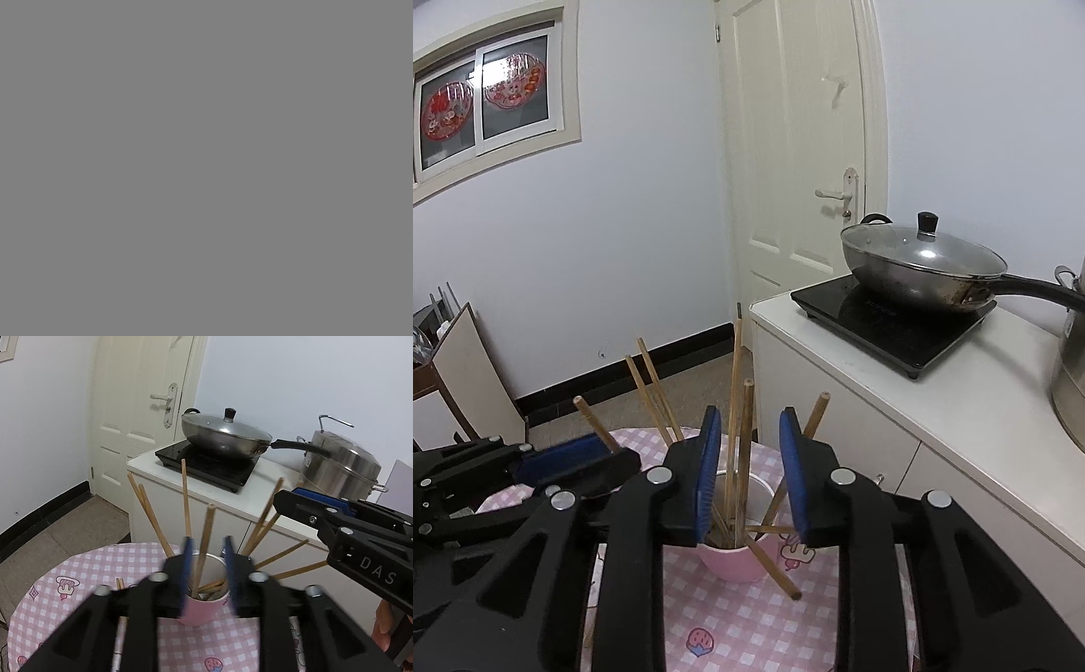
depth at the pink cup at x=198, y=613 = 22 cm.
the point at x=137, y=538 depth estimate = 68 cm.
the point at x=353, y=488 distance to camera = 42 cm.
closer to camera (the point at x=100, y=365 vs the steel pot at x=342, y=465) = The steel pot at x=342, y=465.
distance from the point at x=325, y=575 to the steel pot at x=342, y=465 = 32 cm.
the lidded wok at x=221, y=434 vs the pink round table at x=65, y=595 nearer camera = The pink round table.
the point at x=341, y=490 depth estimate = 44 cm.
